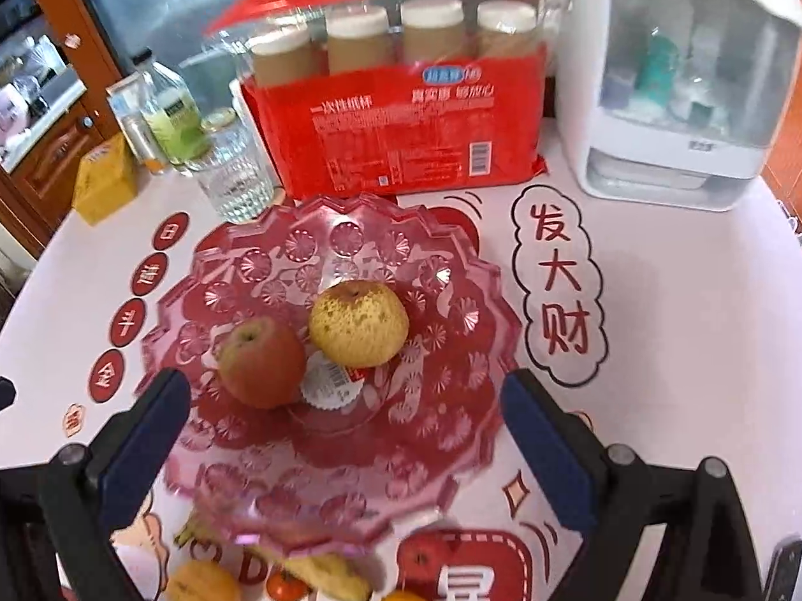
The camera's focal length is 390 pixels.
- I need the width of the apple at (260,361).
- Approx. 0.065 m.
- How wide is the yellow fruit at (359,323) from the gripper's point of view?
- Approx. 0.073 m.
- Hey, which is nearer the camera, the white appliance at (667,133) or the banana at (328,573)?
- The banana.
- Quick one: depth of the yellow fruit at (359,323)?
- Approx. 0.262 m.
